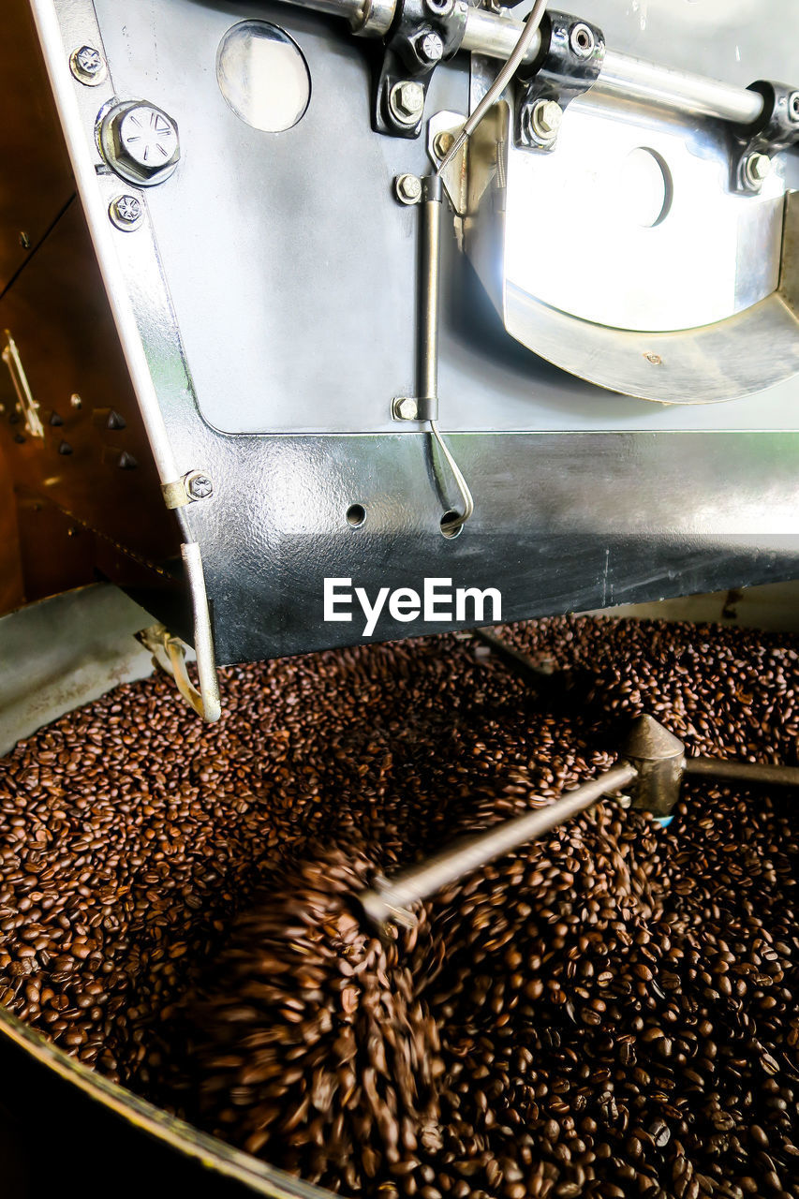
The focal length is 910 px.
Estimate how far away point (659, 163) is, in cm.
57.5
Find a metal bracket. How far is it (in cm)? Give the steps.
Location: (556, 78)
Opposite edges: (526, 146), (582, 21)
Apparent span = √((582 − 526)² + (146 − 21)²) = 137 px
Actual span ≈ 7.5 cm
Distance from the camera = focal length × actual span / apparent span = 910 × 7.5 / 137 = 49.8 cm
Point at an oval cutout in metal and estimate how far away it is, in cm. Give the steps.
Location: (263, 76)
Opposite edges: (240, 22), (287, 128)
Apparent span = √((287 − 240)² + (128 − 22)²) = 116 px
Actual span ≈ 5.7 cm
Distance from the camera = focal length × actual span / apparent span = 910 × 5.7 / 116 = 44.7 cm
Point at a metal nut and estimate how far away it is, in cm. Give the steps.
Location: (140, 142)
Opposite edges: (111, 108), (168, 176)
Apparent span = √((168 − 111)² + (176 − 108)²) = 89 px
Actual span ≈ 4.1 cm
Distance from the camera = focal length × actual span / apparent span = 910 × 4.1 / 89 = 41.9 cm
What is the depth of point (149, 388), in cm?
43.6
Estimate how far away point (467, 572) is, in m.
0.562
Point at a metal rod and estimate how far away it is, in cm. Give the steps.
Location: (485, 849)
Opposite edges: (364, 911), (636, 770)
Apparent span = √((636 − 364)² + (911 − 770)²) = 306 px
Actual span ≈ 16.6 cm
Distance from the camera = focal length × actual span / apparent span = 910 × 16.6 / 306 = 49.4 cm
